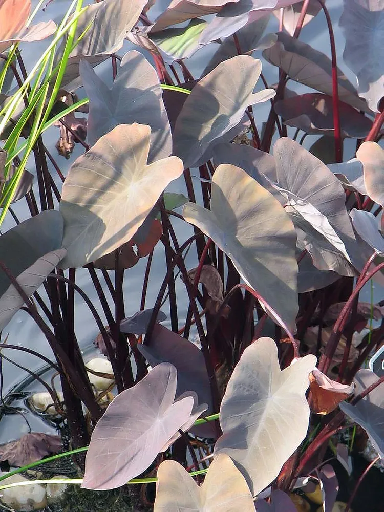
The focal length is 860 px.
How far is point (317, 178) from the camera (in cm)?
125.9
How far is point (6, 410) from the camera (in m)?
1.77
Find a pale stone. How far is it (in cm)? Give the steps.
Pixel: (45, 402)
Opposite edges: (29, 401), (63, 401)
Span in the image = 63 - 29 = 34 px
True span ≈ 6.9 cm
Depth = focal length · true span / span in the image = 860 · 6.9 / 34 = 174.5 cm
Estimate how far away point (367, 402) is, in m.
1.29
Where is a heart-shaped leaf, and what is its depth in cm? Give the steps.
Pixel: (252, 236)
Opposite edges: (215, 172), (295, 330)
Span in the image = √((295 - 215)² + (330 - 172)²) = 177 px
True span ≈ 24.8 cm
Depth = focal length · true span / span in the image = 860 · 24.8 / 177 = 120.5 cm
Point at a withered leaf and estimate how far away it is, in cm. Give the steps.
Pixel: (72, 124)
Opposite edges: (67, 159), (71, 93)
Span in the image = √((71 - 67)² + (159 - 93)²) = 66 px
True span ≈ 13.1 cm
Depth = focal length · true span / span in the image = 860 · 13.1 / 66 = 170.7 cm
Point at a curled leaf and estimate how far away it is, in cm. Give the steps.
Pixel: (128, 103)
Opposite edges: (86, 61), (171, 152)
Span in the image = √((171 - 86)² + (152 - 61)²) = 125 px
True span ≈ 18.7 cm
Depth = focal length · true span / span in the image = 860 · 18.7 / 125 = 128.7 cm
